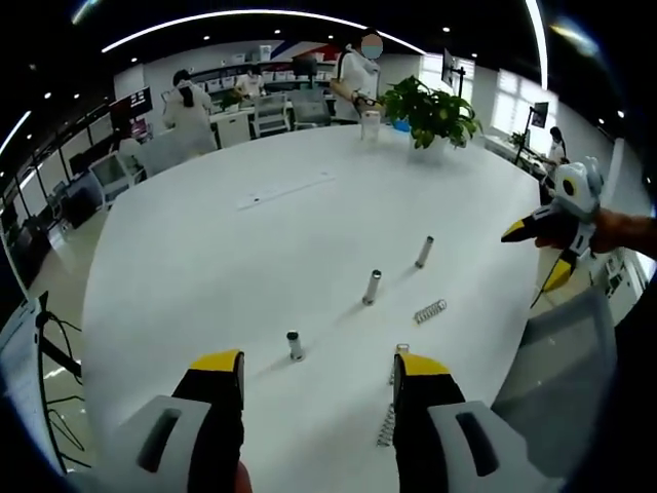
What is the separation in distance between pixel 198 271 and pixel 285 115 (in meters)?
2.931

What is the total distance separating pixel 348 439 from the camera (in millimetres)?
162

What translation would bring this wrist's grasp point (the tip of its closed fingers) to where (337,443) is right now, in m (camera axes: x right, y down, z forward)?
(0.011, 0.131, 0.043)

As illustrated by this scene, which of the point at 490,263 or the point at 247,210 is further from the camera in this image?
the point at 247,210

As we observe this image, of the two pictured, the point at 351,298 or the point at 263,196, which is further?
the point at 263,196

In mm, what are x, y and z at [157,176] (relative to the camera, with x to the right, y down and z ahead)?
(-718, -348, 693)

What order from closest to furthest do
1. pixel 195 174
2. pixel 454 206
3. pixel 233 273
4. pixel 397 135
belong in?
pixel 233 273, pixel 454 206, pixel 195 174, pixel 397 135

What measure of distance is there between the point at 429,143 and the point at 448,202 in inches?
11.61

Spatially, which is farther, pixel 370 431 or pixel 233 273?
pixel 233 273

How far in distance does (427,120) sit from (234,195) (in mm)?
661

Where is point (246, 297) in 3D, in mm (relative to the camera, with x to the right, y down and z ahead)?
(-107, 58, 289)

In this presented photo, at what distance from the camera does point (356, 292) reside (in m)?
0.299

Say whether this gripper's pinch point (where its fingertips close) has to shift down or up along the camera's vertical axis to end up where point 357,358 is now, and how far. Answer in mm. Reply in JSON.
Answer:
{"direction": "down", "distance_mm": 61}

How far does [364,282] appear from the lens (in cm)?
31.1

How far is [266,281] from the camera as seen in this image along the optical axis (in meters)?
0.311

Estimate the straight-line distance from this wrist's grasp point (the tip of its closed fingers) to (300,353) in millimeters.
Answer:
121

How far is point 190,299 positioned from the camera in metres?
0.282

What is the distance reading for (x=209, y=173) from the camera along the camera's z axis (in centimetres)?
63.3

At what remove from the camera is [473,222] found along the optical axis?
0.436 m

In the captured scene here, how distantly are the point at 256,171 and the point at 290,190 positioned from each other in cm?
19.2

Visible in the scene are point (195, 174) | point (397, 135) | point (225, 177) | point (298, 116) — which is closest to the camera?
point (225, 177)

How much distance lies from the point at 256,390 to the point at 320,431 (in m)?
0.084

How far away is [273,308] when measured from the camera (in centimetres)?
27.9

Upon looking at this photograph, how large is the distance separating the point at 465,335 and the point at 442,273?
0.115 m

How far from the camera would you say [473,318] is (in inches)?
10.13

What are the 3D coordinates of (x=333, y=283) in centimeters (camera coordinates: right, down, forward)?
(1.4, 4.0, 30.9)

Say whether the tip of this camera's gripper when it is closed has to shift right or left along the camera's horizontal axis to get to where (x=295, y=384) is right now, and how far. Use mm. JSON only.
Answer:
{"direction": "left", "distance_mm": 34}
